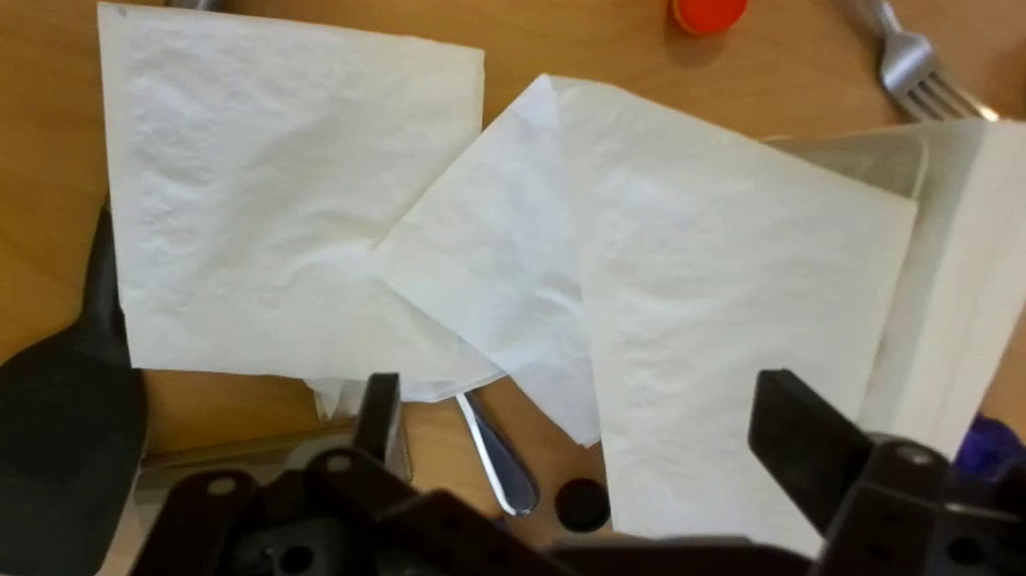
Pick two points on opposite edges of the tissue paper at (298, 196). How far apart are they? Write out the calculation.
Physical size ≈ 16.6 cm
Opposite edges: (289, 21), (308, 378)
Apparent size = √((308 − 289)² + (378 − 21)²) = 358 px
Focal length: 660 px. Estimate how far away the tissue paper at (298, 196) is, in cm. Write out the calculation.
Depth = focal length × physical size ÷ apparent size = 660 × 16.6 ÷ 358 = 30.6 cm
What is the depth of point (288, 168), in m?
0.290
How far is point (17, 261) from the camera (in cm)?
31.9
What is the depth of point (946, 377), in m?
0.191
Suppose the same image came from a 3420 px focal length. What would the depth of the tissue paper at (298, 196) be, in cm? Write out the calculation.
Depth = focal length × physical size ÷ apparent size = 3420 × 16.6 ÷ 358 = 158.6 cm
